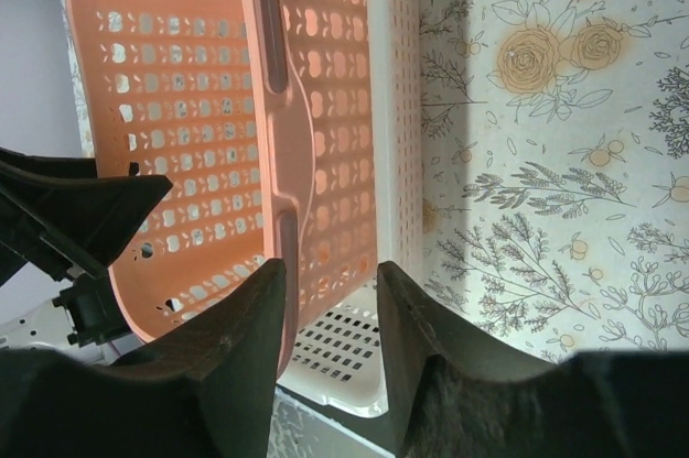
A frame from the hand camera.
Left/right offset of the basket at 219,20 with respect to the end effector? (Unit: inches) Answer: left 3.7 in
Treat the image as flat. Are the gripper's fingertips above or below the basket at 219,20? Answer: below
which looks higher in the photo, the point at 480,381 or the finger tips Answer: the finger tips
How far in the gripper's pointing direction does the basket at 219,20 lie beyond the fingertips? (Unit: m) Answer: about 0.291 m
